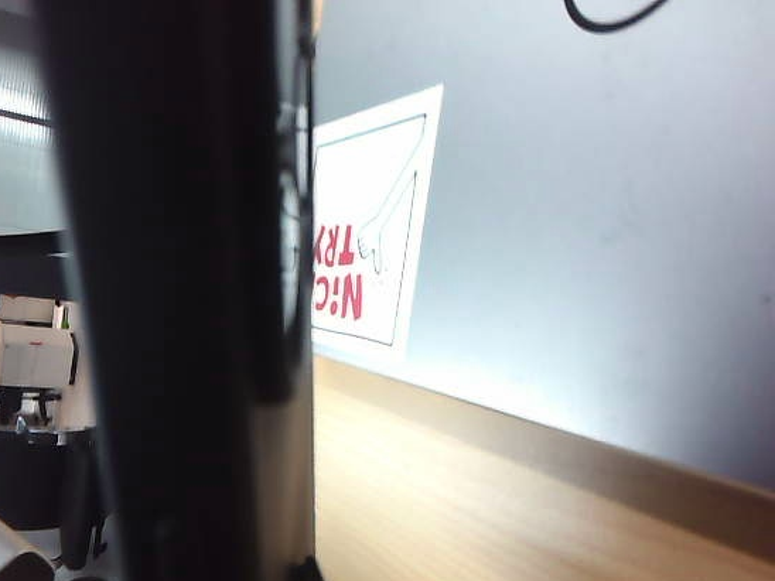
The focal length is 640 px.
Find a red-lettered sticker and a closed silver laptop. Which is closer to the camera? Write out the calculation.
Red-lettered sticker: pixel (366, 242), depth: about 23.4 cm
Closed silver laptop: pixel (579, 212), depth: about 15.2 cm
Compare the depths: 15.2 < 23.4
Closer to the camera: closed silver laptop
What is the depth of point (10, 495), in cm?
249.2
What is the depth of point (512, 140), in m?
0.174
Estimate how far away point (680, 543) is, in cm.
14.5
